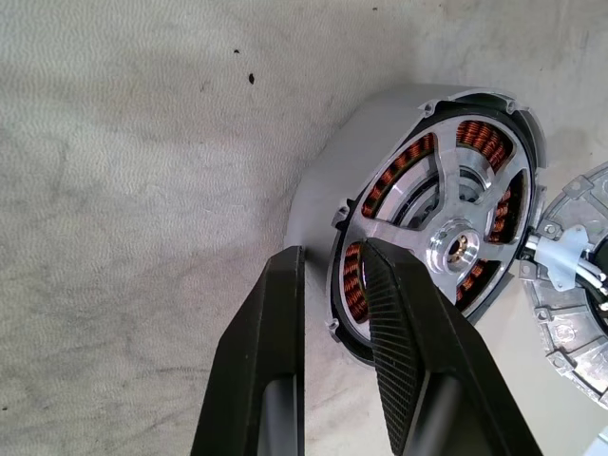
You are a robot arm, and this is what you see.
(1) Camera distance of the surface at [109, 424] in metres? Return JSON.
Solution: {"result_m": 0.116}
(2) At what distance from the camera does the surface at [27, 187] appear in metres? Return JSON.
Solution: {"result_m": 0.083}
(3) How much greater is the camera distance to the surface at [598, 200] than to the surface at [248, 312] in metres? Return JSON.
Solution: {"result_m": 0.054}
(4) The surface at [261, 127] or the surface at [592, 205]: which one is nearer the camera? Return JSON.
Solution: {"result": "surface at [261, 127]"}
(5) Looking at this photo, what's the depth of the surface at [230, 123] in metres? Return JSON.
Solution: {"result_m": 0.098}
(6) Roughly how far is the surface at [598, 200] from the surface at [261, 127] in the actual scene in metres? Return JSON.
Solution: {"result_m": 0.116}
